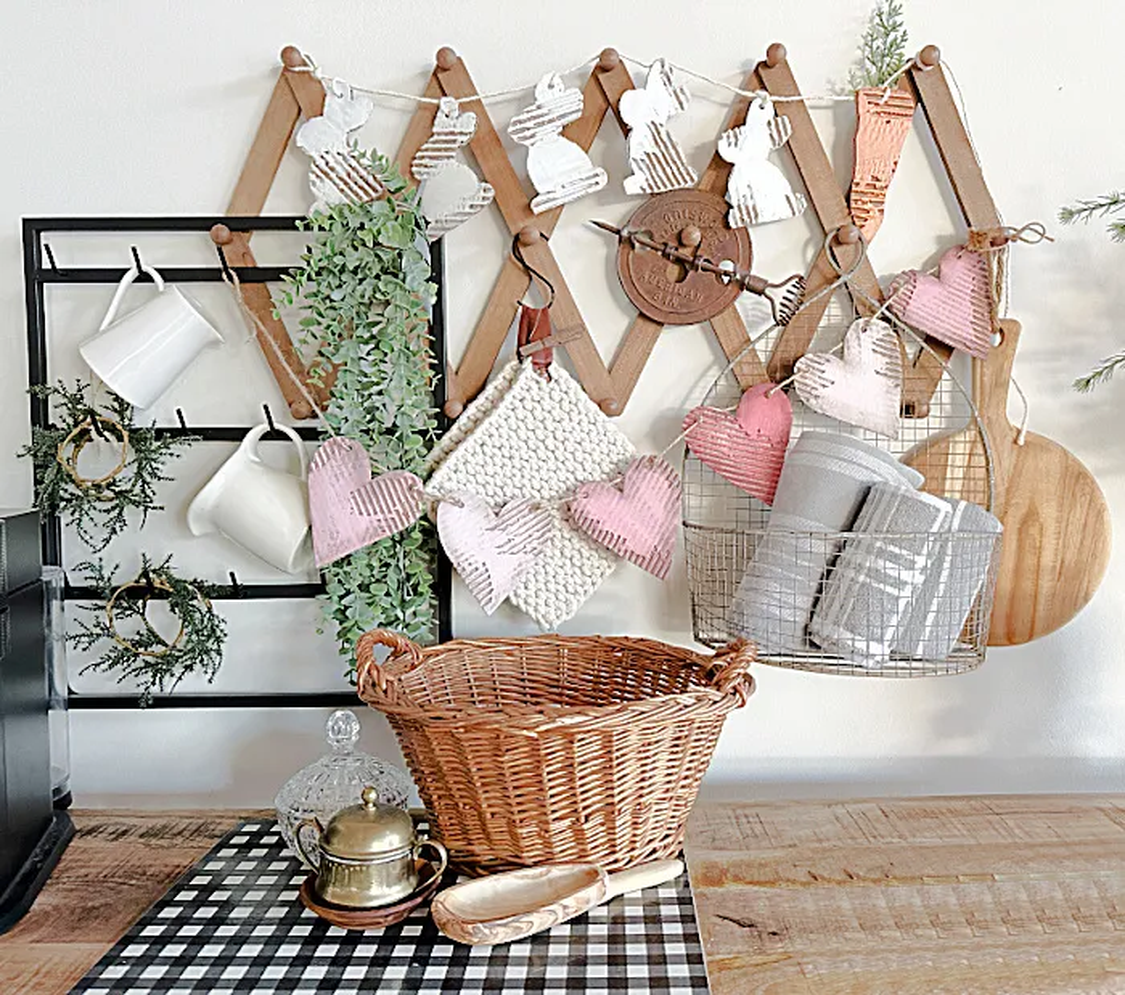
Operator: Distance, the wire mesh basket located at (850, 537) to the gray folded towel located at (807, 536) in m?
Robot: The direct distance between the wire mesh basket located at (850, 537) and the gray folded towel located at (807, 536) works out to 0.04 m.
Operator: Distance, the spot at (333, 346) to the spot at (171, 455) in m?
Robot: The direct distance between the spot at (333, 346) and the spot at (171, 455) works out to 0.23 m.
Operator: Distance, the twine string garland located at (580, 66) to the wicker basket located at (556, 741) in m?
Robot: The direct distance between the twine string garland located at (580, 66) and the wicker basket located at (556, 741) works out to 0.75 m.
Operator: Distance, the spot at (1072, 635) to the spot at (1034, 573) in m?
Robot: The direct distance between the spot at (1072, 635) and the spot at (1034, 573) works out to 0.11 m.
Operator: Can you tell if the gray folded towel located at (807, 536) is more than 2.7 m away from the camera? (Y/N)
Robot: N.
